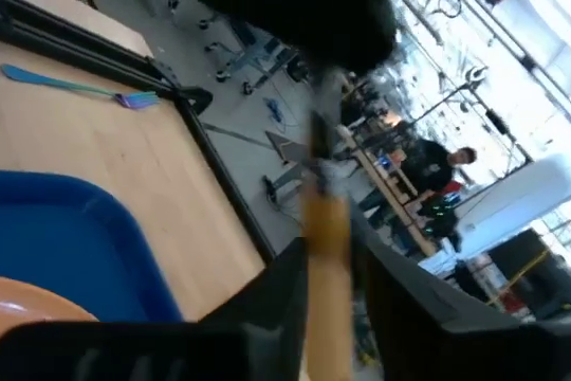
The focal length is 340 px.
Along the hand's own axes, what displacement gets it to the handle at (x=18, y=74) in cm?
30.9 centimetres to the left, then 4.7 centimetres up, then 28.1 centimetres forward
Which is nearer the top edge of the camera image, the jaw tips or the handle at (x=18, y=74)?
the handle at (x=18, y=74)
